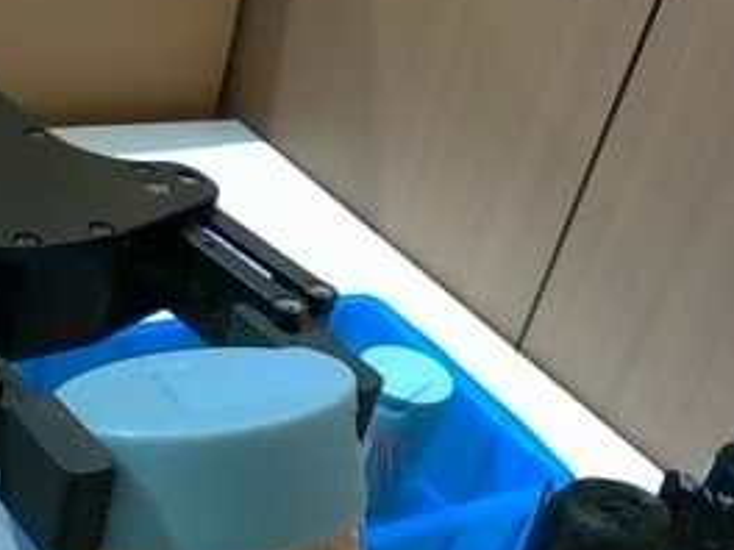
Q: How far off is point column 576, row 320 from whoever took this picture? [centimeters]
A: The depth is 73.9 cm.
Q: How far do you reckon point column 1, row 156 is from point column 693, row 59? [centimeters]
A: roughly 51.9 cm
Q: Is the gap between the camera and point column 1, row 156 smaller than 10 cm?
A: no
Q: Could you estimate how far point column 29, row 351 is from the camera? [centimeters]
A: Maybe 19.7 cm.
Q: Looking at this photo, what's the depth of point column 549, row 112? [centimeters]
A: Around 73.5 cm.
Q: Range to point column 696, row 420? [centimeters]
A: 67.8 cm or so.
